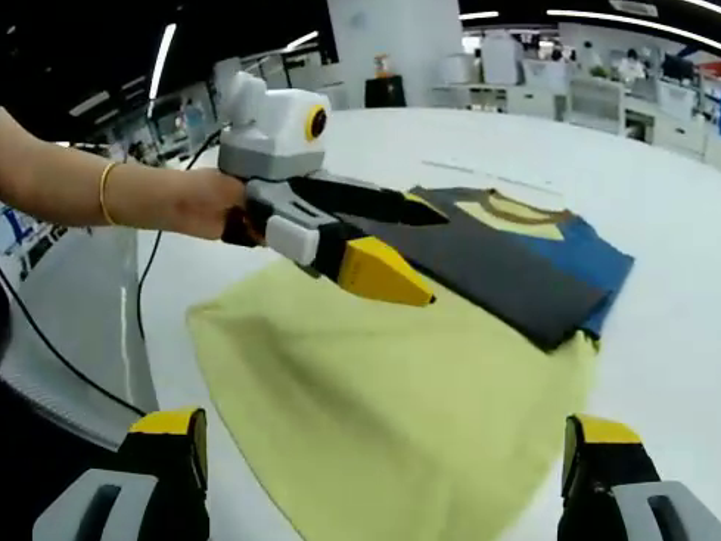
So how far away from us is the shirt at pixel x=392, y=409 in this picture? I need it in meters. Roughly 0.196 m.
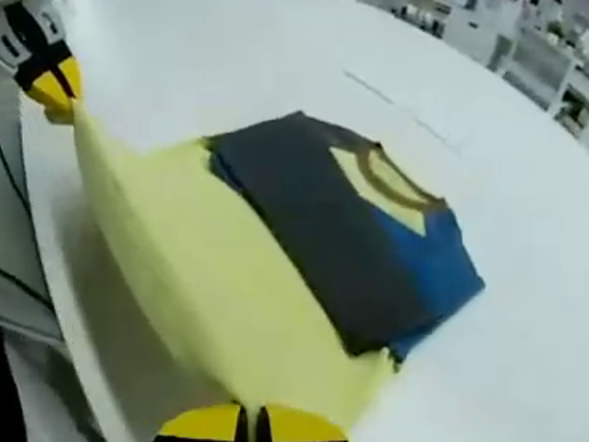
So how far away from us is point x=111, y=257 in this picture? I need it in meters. Roughly 0.284 m.
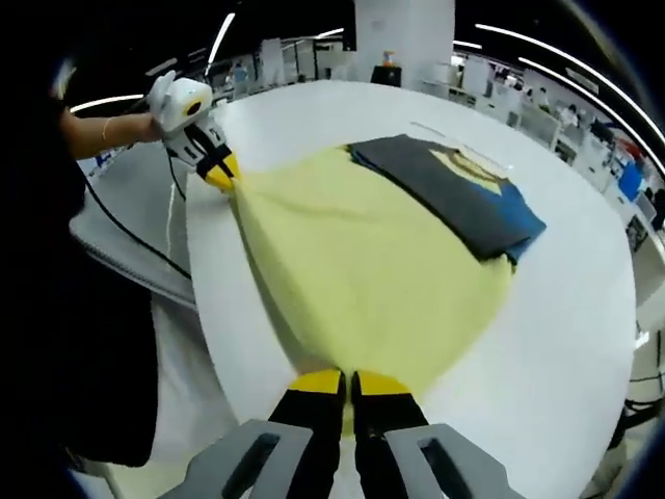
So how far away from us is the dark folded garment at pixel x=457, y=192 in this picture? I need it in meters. Roughly 0.265 m.
